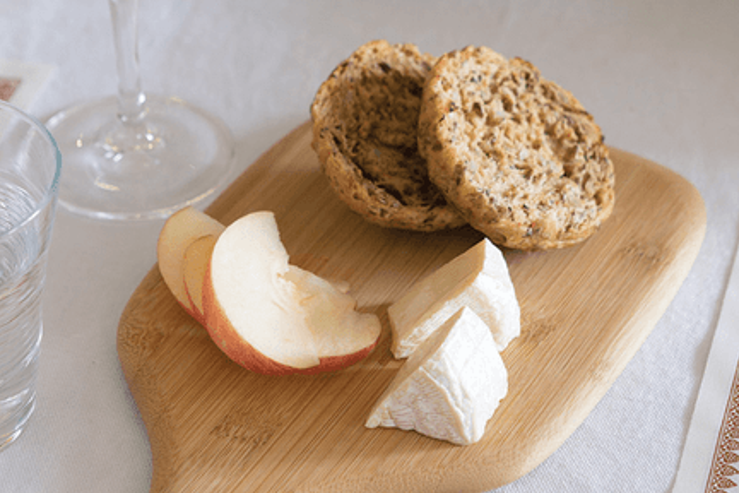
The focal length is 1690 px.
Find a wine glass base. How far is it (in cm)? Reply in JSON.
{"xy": [139, 158], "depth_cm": 67.2}
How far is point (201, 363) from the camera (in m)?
0.58
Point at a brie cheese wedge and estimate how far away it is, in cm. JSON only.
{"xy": [447, 384], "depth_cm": 53.4}
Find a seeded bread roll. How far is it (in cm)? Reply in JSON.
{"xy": [514, 151], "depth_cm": 61.6}
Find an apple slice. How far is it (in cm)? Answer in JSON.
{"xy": [279, 307], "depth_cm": 57.2}
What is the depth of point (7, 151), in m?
0.55
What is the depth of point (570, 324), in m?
0.59
